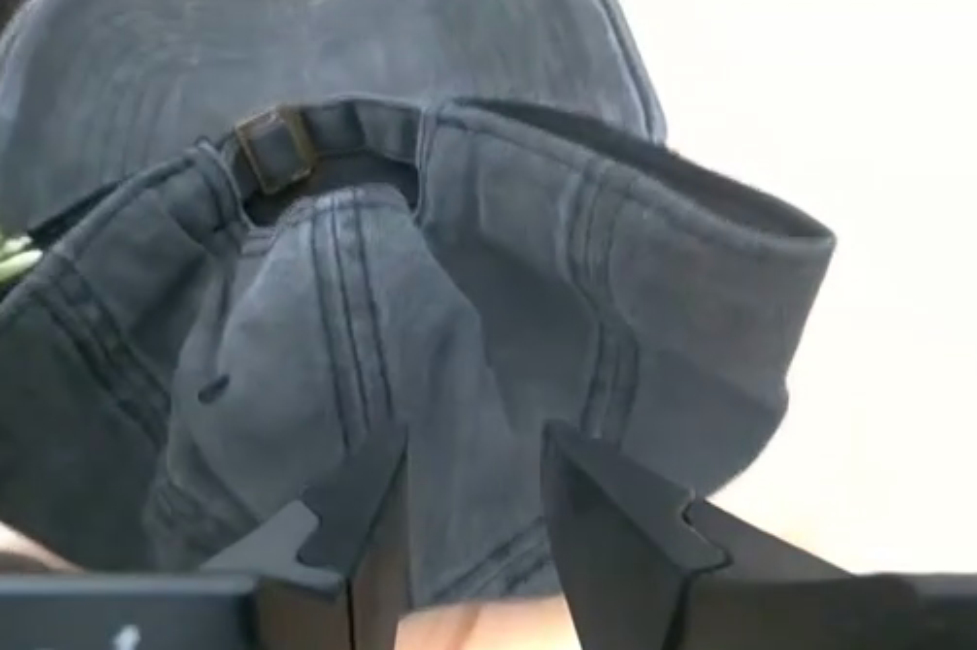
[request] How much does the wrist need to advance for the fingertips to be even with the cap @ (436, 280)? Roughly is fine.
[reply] approx. 5 cm
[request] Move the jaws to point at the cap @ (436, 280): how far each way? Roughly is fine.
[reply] 1 cm left, 2 cm up
